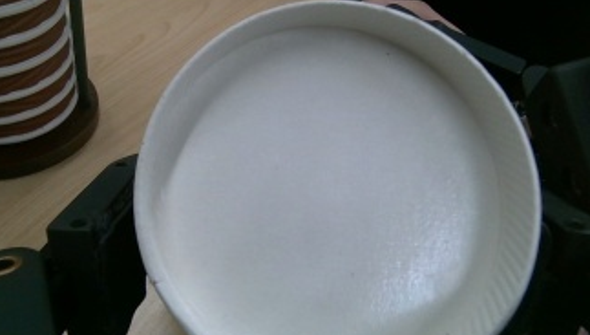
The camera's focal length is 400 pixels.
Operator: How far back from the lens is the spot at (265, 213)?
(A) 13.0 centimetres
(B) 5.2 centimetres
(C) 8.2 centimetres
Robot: C
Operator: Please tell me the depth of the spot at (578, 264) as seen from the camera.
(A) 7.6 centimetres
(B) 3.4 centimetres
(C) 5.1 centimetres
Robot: A
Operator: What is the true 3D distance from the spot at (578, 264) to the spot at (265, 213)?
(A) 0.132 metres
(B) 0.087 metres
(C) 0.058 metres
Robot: C
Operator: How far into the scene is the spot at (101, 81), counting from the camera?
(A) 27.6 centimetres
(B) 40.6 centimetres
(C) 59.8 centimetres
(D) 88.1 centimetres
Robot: A
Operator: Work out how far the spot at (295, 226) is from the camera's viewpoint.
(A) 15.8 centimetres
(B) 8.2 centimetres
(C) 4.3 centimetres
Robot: B
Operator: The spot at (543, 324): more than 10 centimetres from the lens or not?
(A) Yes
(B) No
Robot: B
